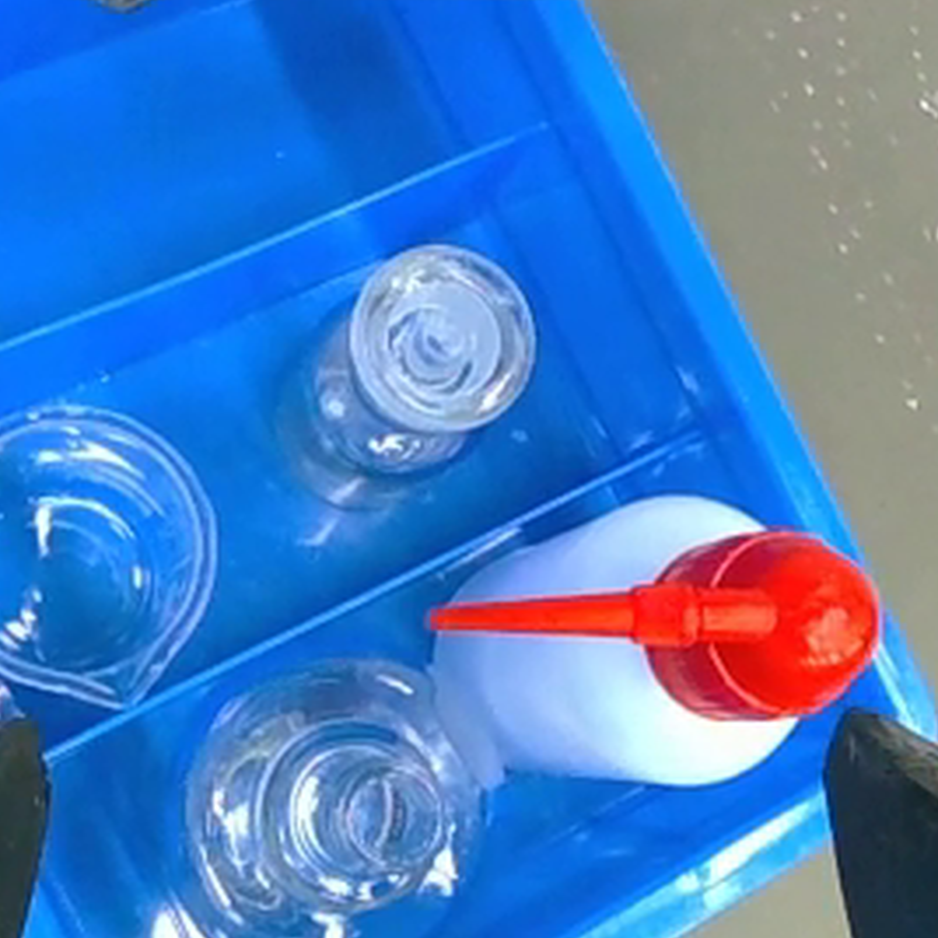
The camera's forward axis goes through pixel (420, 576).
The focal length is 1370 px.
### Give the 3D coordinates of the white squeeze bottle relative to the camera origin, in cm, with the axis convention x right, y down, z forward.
(3.8, 1.2, 22.8)

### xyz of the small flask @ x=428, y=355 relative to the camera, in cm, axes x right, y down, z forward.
(0.2, -4.5, 27.8)

